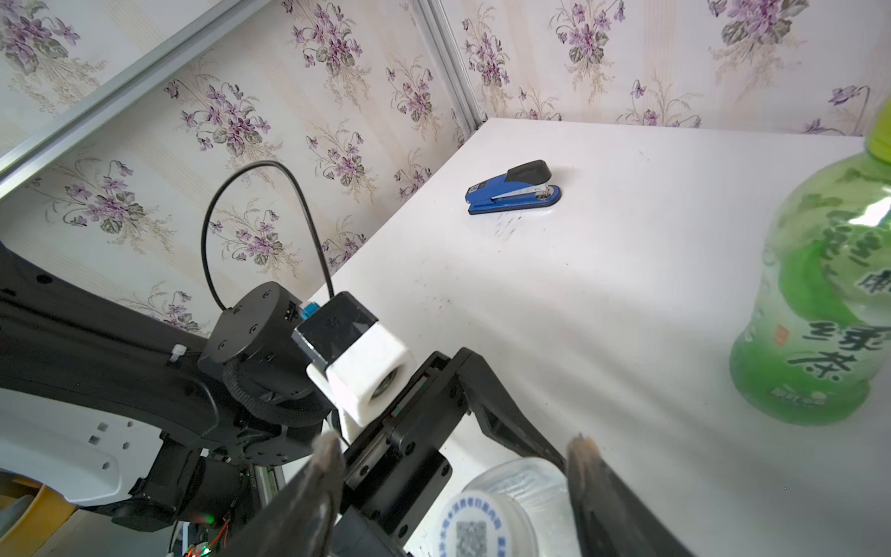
> Sweeping a vertical line from the image's left edge toward its right, would it reach the blue stapler @ (521, 188) before the green bottle @ (812, 346)?
Yes.
> If my eyes are on the blue stapler @ (521, 188) and I'm where the camera is, should I glance right or left to spot the green bottle @ (812, 346)?
Right.
> Scanning the photo bottom row first and moving up, which gets encountered earlier, the green bottle @ (812, 346) or the blue stapler @ (521, 188)?
The green bottle.
